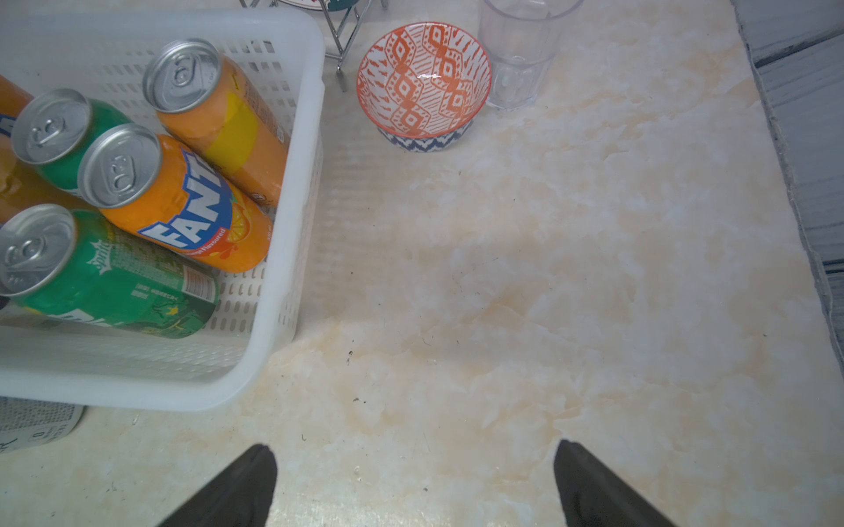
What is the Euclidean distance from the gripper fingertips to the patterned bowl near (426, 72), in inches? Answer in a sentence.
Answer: The distance from the fingertips to the patterned bowl near (426, 72) is 12.2 inches.
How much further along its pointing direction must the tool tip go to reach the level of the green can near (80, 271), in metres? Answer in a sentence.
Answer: Along the gripper's pointing direction, the green can near (80, 271) lies ahead of the fingertips by 0.086 metres.
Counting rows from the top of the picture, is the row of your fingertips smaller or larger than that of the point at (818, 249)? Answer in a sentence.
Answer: The row number is larger for the fingertips.
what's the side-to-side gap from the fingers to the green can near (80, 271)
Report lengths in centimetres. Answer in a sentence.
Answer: For the fingers to line up with the green can near (80, 271), the hand should shift 19.2 centimetres to the left.
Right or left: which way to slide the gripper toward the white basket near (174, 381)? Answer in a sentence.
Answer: The white basket near (174, 381) is positioned to the gripper's left.
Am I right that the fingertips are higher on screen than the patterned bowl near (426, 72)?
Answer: No.
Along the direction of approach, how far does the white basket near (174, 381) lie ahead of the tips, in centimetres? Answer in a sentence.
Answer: In the gripper's forward direction, the gap from the tips to the white basket near (174, 381) measures 5.6 centimetres.
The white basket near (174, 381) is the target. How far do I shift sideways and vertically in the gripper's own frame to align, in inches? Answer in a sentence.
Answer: In the gripper's frame, pointing the fingers straight at the white basket near (174, 381) calls for a shift of 5.2 inches to the left and 1.2 inches down.
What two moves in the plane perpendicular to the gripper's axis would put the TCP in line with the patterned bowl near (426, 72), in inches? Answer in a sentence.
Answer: To center the patterned bowl near (426, 72) on the tool axis, the gripper moves 0.3 inches to the right and 5.0 inches up.
